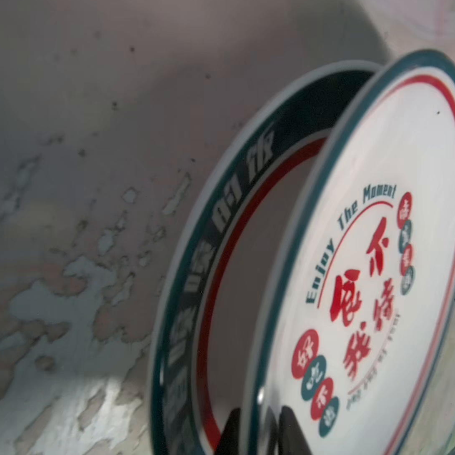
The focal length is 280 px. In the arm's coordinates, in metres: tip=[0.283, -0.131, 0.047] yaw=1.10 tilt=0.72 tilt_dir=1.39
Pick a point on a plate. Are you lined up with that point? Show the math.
Plate: at (358, 299)
Going straight down, the gripper lands at: (198, 362)
Error right in the picture ≈ 0.081 m
Error up in the picture ≈ 0.013 m
Picture right, in the arm's axes = (cos(yaw), sin(yaw)) = (cos(1.10), sin(1.10)) = (0.454, 0.891)
Picture up, in the arm's axes = (-sin(yaw), cos(yaw)) = (-0.891, 0.454)
Move = error right × picture right + error up × picture up = 0.081 × (0.454, 0.891) + 0.013 × (-0.891, 0.454) = (0.025, 0.078) m
New position = tip + move = (0.283, -0.131) + (0.025, 0.078) = (0.308, -0.053) m
Distance to move = √(0.025² + 0.078²) = 0.082 m
Lined up (within 0.02 m)? 0.082 ≥ 0.02, so no
